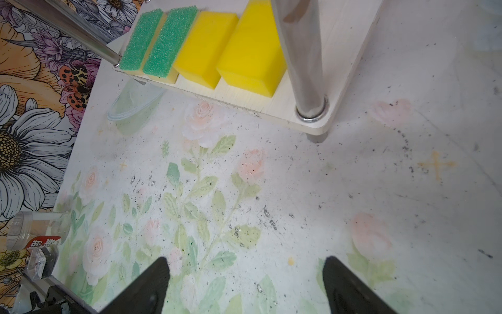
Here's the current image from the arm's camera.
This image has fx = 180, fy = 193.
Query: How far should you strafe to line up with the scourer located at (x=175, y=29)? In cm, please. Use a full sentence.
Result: The lateral shift required before the jaws line up with the scourer located at (x=175, y=29) is 11 centimeters to the left.
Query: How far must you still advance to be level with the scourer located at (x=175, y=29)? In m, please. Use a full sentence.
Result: The axial distance from the jaws to the scourer located at (x=175, y=29) is 0.28 meters.
